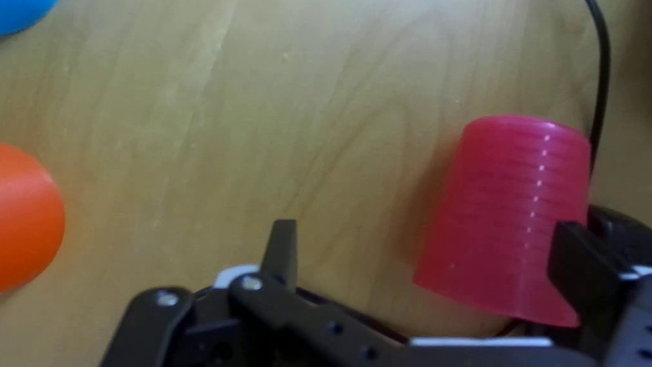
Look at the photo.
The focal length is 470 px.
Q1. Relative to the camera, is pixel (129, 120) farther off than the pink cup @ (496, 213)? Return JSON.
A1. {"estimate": true}

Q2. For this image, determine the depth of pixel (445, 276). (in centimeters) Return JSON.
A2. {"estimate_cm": 19.5}

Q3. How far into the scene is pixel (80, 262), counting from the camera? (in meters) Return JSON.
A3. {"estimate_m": 0.246}

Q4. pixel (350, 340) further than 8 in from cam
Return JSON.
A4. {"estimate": false}

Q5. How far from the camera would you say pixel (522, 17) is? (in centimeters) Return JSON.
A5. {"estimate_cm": 25.4}

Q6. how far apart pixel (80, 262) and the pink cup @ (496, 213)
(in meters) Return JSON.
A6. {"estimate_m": 0.207}

